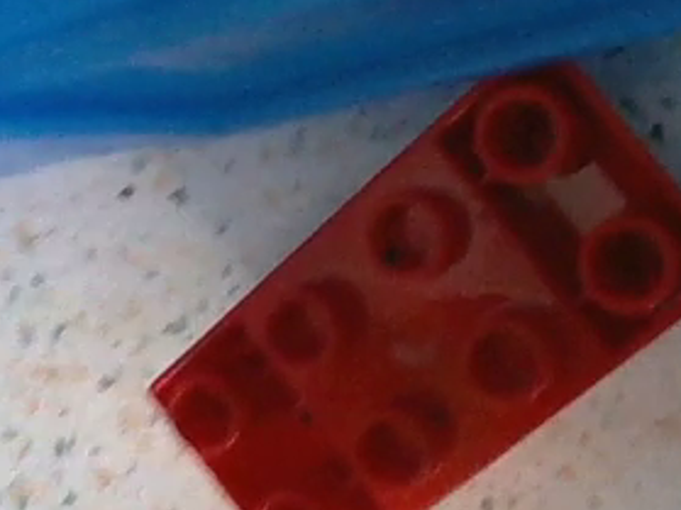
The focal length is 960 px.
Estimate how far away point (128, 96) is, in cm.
8.4
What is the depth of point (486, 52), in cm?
8.9
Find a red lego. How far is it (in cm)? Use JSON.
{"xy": [523, 245], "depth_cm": 9.6}
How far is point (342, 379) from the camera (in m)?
0.10
